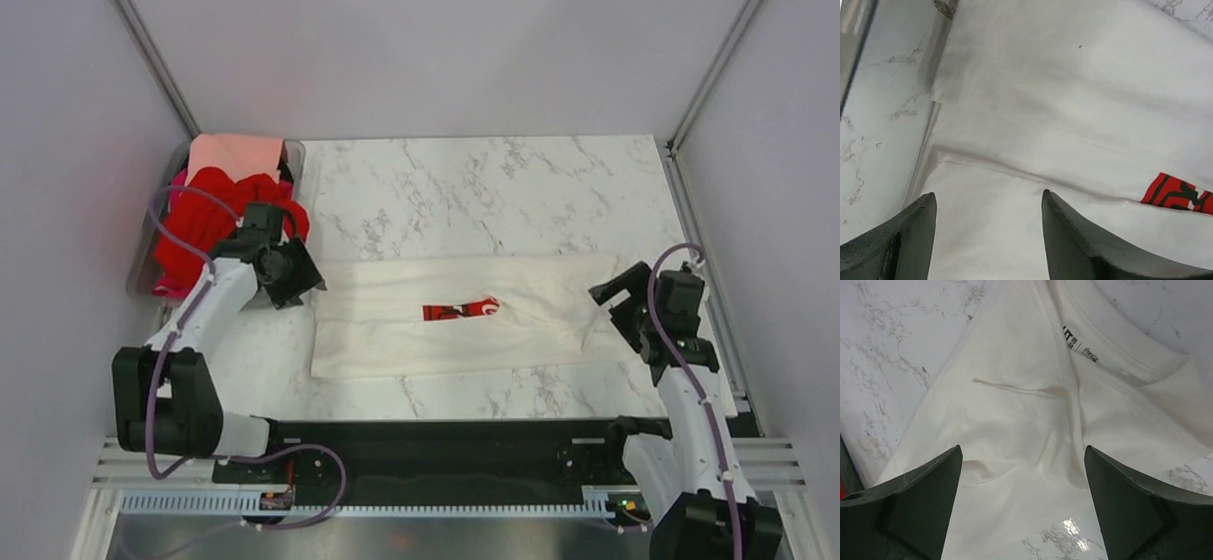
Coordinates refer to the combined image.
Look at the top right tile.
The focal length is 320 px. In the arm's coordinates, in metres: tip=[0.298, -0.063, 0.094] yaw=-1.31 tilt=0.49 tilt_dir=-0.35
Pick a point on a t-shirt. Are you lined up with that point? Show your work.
T-shirt: at (1070, 108)
Spot straight below the gripper: (951, 131)
Offset right in the image ≈ 0.089 m
Offset up in the image ≈ 0.008 m
Image right, in the arm's axes = (cos(yaw), sin(yaw)) = (cos(-1.31), sin(-1.31)) = (0.258, -0.966)
Image up, in the arm's axes = (-sin(yaw), cos(yaw)) = (0.966, 0.258)
Move = offset right * image right + offset up * image up = 0.089 * (0.258, -0.966) + 0.008 * (0.966, 0.258) = (0.031, -0.084) m
Target = tip + move = (0.298, -0.063) + (0.031, -0.084) = (0.329, -0.147) m
Length of the move = sqrt(0.031^2 + (-0.084)^2) = 0.090 m
Lined up (within 0.02 m)? 0.090 >= 0.02, so no
